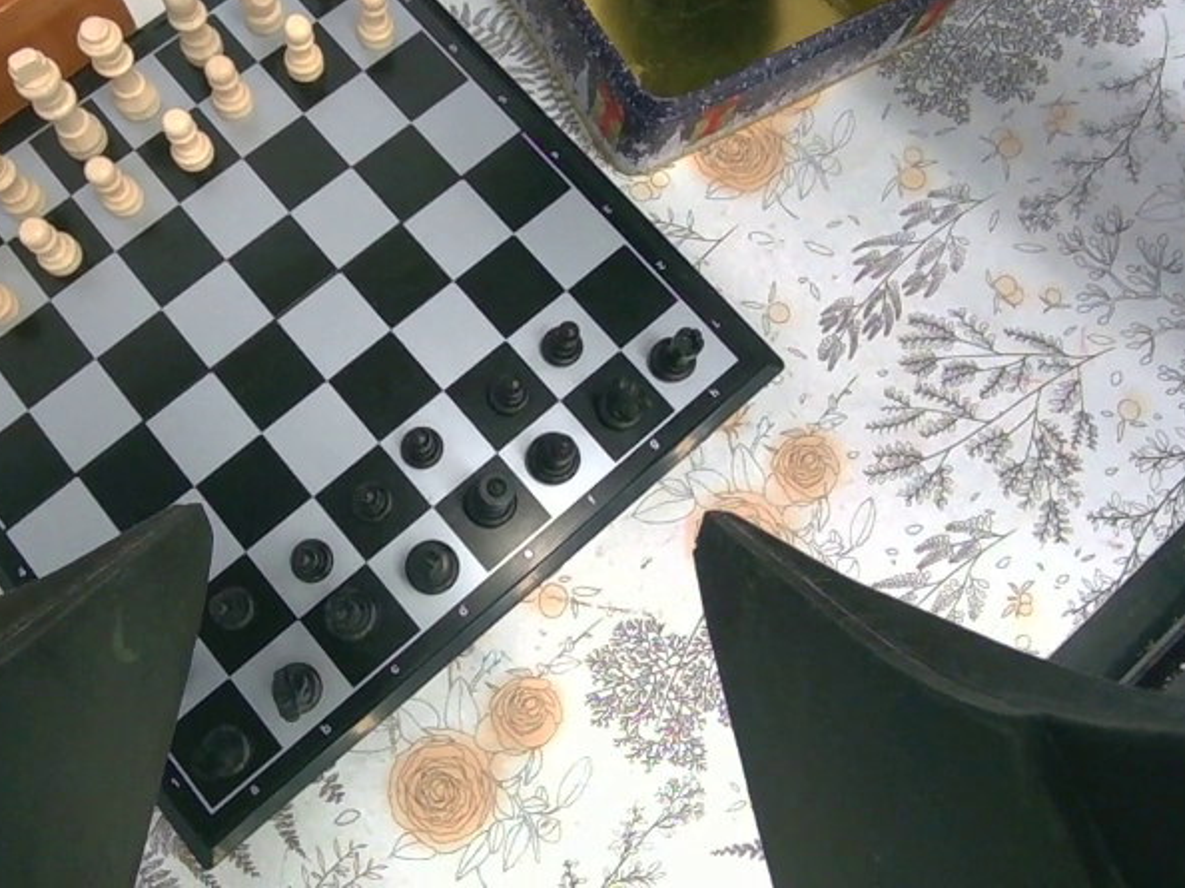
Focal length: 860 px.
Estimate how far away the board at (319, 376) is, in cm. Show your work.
True size ~ 24.4 cm
Edges: (138, 124), (494, 618)
Apparent size = sqrt((494 - 138)**2 + (618 - 124)**2) = 609 px
Distance from the camera = focal length * true size / apparent size = 860 * 24.4 / 609 = 34.5 cm
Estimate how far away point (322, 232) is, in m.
0.341
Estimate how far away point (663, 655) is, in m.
0.325
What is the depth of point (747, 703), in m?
0.123
